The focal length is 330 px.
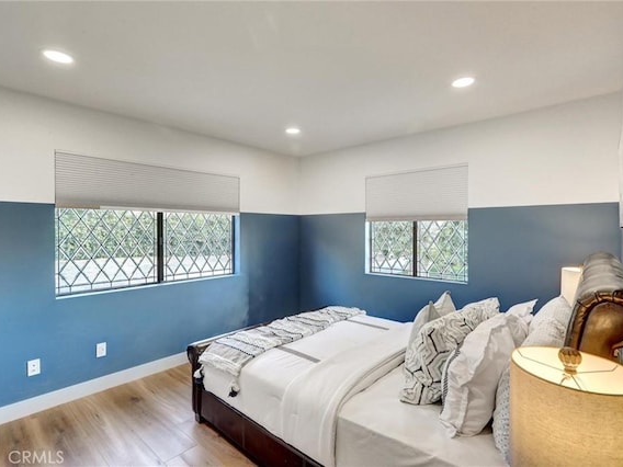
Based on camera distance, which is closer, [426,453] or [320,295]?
[426,453]

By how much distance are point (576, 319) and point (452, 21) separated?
1.54m

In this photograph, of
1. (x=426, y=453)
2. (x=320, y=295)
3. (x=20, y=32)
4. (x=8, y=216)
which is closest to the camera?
(x=426, y=453)

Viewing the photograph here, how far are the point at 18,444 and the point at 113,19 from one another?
273 cm

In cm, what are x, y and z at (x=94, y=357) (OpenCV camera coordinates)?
(-192, 110, 289)

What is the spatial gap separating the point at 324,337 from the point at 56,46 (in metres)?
2.58

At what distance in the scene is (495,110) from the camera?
292cm

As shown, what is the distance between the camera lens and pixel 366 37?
1831mm

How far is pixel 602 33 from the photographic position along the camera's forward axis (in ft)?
5.91

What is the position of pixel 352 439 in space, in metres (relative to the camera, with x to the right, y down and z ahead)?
(0.19, 0.95, 1.52)

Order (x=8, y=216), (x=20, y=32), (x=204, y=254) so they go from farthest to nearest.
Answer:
(x=204, y=254) → (x=8, y=216) → (x=20, y=32)

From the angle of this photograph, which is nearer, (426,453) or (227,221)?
(426,453)

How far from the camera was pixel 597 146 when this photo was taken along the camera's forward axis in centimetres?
264

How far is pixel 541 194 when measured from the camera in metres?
2.88

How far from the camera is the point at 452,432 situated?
53.3 inches

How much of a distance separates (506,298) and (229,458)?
2.67 m

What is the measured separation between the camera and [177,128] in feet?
11.3

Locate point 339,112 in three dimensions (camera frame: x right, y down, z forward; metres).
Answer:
(0.26, -1.11, 2.99)

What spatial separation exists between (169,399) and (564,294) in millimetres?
3211

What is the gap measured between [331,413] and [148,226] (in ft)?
8.74

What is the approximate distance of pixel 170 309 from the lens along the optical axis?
3.40 metres

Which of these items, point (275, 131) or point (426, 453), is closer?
point (426, 453)

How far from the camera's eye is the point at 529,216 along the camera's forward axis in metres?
2.94
